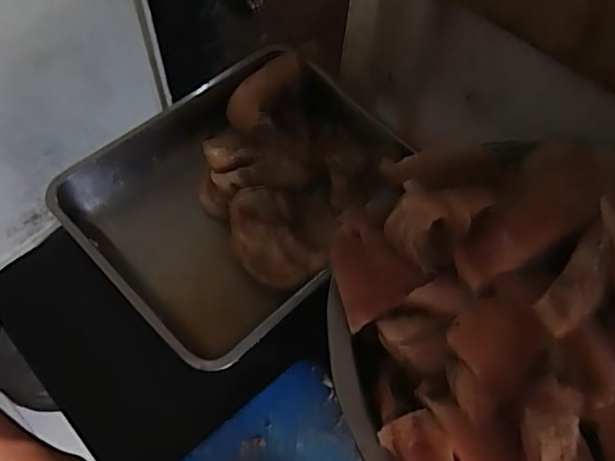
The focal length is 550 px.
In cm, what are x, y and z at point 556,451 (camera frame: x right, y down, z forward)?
(18.5, 16.4, 41.0)

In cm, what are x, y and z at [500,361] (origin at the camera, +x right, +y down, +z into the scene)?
(16.1, 10.9, 46.2)

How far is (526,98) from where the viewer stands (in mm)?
739

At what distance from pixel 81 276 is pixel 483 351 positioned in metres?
0.544

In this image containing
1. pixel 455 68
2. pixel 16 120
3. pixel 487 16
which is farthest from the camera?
pixel 16 120

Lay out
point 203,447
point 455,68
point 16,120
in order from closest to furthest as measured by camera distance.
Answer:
point 203,447, point 455,68, point 16,120

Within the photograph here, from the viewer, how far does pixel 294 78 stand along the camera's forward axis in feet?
2.652

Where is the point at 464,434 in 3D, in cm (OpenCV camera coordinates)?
(13.3, 17.2, 46.7)

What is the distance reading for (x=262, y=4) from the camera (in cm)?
215.9

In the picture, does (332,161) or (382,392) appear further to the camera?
(332,161)

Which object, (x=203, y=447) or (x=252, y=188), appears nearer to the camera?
(x=203, y=447)

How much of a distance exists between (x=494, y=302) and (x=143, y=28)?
1.290 meters

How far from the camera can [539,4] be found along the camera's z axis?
65.2 centimetres

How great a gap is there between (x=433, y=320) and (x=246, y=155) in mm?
359

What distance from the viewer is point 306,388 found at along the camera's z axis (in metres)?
0.646

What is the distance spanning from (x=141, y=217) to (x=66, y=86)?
0.675 meters

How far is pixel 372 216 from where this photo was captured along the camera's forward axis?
2.004ft

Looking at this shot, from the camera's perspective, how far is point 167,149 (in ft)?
2.643

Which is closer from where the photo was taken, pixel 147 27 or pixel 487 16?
pixel 487 16

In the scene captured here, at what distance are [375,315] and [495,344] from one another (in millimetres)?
124

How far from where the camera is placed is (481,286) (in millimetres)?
487

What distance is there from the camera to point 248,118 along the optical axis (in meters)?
0.780

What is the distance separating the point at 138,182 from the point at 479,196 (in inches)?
19.27
